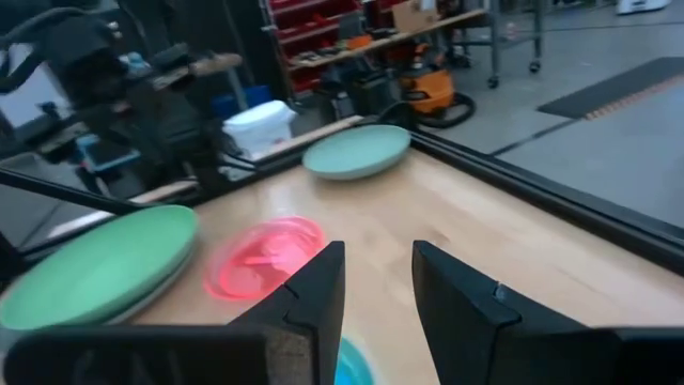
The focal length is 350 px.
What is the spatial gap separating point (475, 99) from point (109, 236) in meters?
3.441

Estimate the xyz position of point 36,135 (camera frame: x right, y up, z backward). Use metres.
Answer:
(-0.292, 0.058, -0.327)

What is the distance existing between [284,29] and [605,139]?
3.268 meters

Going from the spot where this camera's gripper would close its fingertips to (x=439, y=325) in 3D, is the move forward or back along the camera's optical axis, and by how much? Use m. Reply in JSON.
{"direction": "back", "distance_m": 0.026}

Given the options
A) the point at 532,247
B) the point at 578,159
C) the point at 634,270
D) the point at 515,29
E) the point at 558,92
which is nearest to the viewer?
the point at 634,270

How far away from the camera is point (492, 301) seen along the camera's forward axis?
0.067 m

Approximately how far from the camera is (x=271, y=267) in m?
0.433

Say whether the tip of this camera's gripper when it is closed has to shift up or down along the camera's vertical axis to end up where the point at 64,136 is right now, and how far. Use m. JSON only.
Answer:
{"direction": "up", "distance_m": 0.080}

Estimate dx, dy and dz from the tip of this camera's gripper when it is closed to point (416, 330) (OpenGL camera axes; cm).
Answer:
(5.4, -10.0, -19.5)

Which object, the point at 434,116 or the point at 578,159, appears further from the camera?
the point at 434,116

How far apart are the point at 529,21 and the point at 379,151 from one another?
173.64 inches

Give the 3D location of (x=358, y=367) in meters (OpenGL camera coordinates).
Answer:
(0.013, -0.139, -0.282)

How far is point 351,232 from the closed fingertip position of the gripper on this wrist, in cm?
35.0

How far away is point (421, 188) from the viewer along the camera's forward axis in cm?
51.1

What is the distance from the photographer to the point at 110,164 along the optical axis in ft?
7.932

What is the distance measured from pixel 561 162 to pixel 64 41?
235.5 cm

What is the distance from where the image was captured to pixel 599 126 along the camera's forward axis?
232.0 centimetres

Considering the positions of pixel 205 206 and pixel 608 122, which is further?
pixel 608 122

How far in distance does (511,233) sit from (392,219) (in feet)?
0.471

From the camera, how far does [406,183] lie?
0.535 meters

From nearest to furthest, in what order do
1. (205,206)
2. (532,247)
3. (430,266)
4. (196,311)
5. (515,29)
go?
(430,266) < (532,247) < (196,311) < (205,206) < (515,29)

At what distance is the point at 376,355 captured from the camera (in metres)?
0.293

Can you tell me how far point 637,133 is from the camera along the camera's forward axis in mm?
2132

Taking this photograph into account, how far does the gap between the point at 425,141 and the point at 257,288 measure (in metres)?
0.387

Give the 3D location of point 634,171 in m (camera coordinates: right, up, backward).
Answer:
(1.548, 0.131, -1.824)

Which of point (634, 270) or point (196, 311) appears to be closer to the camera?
point (634, 270)

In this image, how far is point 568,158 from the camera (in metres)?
2.087
